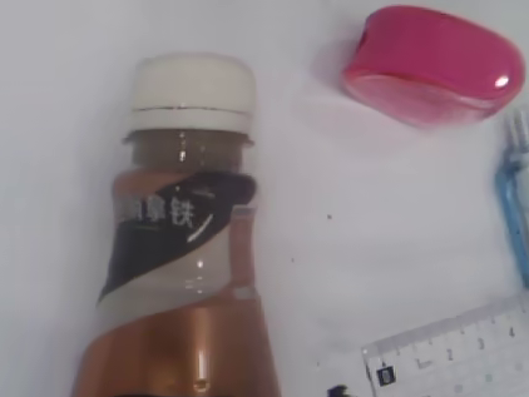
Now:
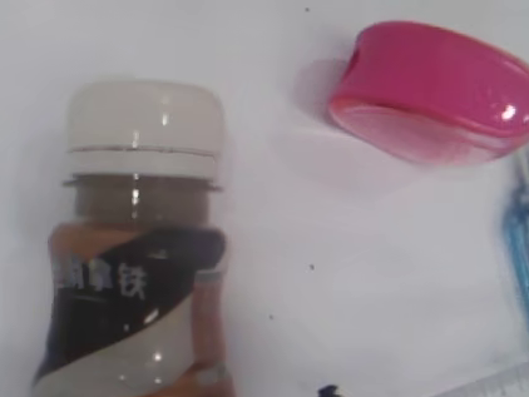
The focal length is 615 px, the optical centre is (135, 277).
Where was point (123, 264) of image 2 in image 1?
[175, 199]
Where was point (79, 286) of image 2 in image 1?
[139, 218]
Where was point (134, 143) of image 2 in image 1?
[183, 104]
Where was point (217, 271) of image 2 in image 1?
[249, 207]
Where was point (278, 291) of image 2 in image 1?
[299, 237]
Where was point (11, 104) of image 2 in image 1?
[75, 78]
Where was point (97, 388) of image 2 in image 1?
[153, 299]
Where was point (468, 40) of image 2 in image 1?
[457, 18]
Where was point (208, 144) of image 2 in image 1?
[243, 104]
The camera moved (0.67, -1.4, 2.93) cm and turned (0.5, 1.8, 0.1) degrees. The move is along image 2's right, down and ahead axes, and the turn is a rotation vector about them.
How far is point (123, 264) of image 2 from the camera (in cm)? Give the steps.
Same point in image 1: (175, 199)
Lens distortion: small
Corrected for the turn = (175, 199) rotated by (-0.5, -1.8, -0.1) degrees = (155, 205)
Shift in y = 205 - 264 = -59 px
Pixels from centre = 205 - 277 = -72 px
Depth = (focal length * move down - pixels from centre * move ahead) / shift = (615 * (-1.4) - (-72) * 2.93) / (-59) = (-861 - (-210.96)) / (-59) = -650.04 / (-59) = 11.0 cm
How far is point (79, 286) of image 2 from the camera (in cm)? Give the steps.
Same point in image 1: (139, 218)
Lens distortion: small
Corrected for the turn = (139, 218) rotated by (-0.5, -1.8, -0.1) degrees = (120, 223)
Shift in y = 223 - 286 = -63 px
Pixels from centre = 223 - 277 = -54 px
Depth = (focal length * move down - pixels from centre * move ahead) / shift = (615 * (-1.4) - (-54) * 2.93) / (-63) = (-861 - (-158.22)) / (-63) = -702.78 / (-63) = 11.2 cm
